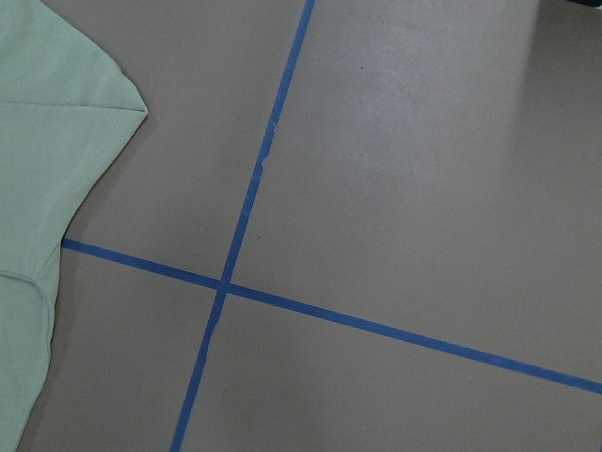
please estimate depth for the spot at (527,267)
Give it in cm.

The depth is 44.0 centimetres.

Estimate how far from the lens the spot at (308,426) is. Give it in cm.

It's about 41.9 centimetres away.

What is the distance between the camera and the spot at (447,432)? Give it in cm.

I'd estimate 41.8 centimetres.

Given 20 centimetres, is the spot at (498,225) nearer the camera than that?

no

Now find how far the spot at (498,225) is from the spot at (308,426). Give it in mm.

It comes to 275 millimetres.

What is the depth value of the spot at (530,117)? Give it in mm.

463 millimetres or so.

